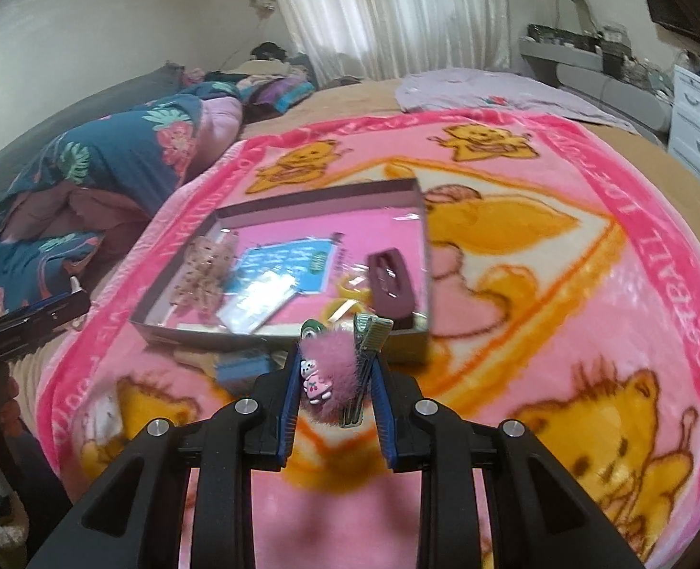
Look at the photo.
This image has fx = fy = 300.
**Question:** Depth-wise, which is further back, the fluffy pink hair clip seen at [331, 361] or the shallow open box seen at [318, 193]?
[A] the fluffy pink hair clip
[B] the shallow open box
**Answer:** [B] the shallow open box

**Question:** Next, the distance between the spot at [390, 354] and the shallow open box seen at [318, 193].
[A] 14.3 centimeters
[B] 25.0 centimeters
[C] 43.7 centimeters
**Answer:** [B] 25.0 centimeters

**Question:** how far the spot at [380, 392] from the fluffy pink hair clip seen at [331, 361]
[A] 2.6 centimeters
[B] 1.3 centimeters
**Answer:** [A] 2.6 centimeters

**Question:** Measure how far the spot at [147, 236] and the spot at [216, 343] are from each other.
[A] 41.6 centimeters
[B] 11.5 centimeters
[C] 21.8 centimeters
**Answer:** [A] 41.6 centimeters

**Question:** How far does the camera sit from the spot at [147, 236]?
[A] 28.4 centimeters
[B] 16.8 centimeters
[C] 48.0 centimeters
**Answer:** [C] 48.0 centimeters

